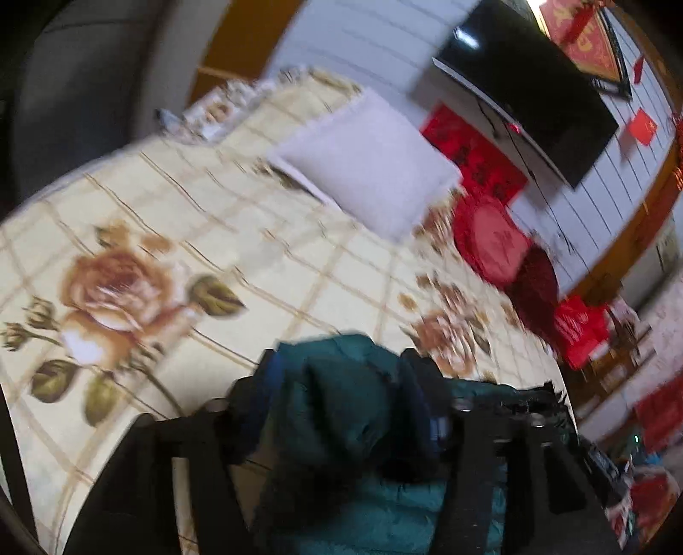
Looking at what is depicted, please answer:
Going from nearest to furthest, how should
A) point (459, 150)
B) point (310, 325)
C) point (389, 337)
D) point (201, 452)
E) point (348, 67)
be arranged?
1. point (201, 452)
2. point (310, 325)
3. point (389, 337)
4. point (348, 67)
5. point (459, 150)

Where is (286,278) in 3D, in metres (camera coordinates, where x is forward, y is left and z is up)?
(0.357, 0.077, 0.011)

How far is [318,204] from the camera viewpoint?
547 mm

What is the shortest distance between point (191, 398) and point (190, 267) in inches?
6.32

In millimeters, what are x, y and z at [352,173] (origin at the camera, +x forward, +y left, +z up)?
(569, -24, 261)

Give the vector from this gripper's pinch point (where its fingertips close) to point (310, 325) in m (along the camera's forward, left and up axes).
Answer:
(0.194, 0.038, -0.014)

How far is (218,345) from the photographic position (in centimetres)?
24.4

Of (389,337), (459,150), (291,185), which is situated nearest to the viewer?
(389,337)

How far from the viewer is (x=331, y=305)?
367 mm

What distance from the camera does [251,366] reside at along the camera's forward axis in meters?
0.249

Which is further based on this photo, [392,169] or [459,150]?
[459,150]

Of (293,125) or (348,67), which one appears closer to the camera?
(293,125)

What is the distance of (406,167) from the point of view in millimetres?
605

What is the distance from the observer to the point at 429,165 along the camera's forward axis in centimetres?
64.2

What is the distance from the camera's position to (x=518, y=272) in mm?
909

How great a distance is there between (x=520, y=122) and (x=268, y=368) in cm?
101.3

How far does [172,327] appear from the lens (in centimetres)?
22.4

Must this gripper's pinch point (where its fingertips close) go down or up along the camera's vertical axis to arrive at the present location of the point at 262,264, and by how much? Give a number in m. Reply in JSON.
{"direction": "up", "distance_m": 0.064}

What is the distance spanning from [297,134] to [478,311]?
624 mm

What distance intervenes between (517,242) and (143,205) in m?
1.187

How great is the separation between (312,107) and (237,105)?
0.214 metres

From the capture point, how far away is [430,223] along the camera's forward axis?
2.729 feet

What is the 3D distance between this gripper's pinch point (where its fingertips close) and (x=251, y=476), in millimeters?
157

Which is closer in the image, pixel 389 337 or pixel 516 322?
pixel 389 337

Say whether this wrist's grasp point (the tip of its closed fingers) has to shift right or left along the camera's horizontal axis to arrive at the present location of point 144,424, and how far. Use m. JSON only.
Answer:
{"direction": "left", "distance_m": 0.066}

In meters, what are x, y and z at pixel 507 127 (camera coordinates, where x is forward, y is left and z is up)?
(0.704, -0.621, 0.599)

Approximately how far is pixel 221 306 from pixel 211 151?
412 millimetres
